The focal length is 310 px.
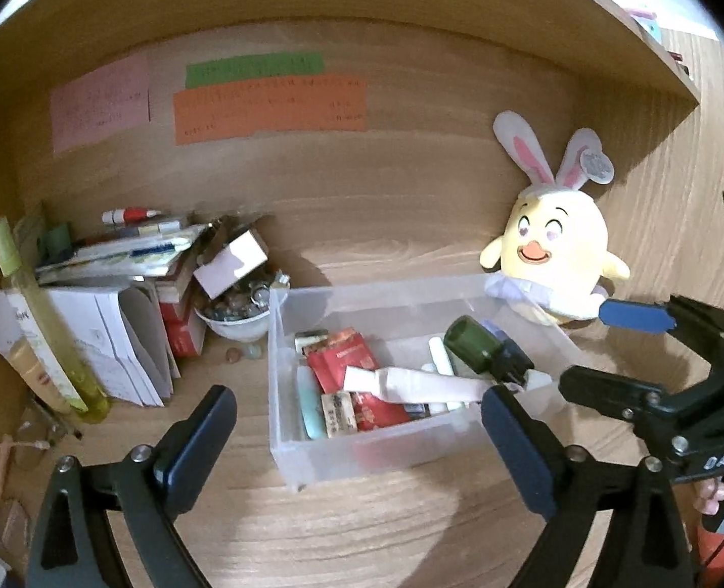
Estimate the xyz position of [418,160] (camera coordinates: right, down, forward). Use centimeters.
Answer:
(6.8, -15.9, 34.4)

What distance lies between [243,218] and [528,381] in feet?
1.11

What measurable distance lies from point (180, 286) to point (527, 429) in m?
0.28

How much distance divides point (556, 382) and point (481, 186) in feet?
0.92

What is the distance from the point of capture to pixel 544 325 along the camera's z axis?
0.27 m

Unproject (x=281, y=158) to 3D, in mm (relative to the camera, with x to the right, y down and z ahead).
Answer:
(-87, -147, 306)

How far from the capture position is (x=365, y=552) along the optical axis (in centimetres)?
15.8

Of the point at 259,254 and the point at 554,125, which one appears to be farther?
the point at 554,125

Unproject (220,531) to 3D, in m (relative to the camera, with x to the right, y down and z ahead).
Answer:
(-0.103, 0.171, 0.158)

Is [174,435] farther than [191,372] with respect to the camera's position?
No

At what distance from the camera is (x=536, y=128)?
34.0 cm

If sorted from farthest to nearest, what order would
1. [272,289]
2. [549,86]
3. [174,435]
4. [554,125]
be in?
[554,125], [549,86], [272,289], [174,435]

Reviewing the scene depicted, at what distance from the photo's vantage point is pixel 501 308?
1.107 ft

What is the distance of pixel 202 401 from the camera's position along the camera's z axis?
0.09 m

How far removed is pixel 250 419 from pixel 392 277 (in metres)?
0.26

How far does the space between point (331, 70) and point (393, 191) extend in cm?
16.2

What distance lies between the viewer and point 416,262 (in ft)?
1.38

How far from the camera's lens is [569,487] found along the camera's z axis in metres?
0.05

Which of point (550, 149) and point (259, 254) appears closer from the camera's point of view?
point (259, 254)

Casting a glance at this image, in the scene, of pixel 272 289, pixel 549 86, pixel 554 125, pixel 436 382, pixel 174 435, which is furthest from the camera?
pixel 554 125

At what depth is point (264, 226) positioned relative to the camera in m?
0.34

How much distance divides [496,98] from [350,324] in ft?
1.09

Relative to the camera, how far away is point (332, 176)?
1.089ft
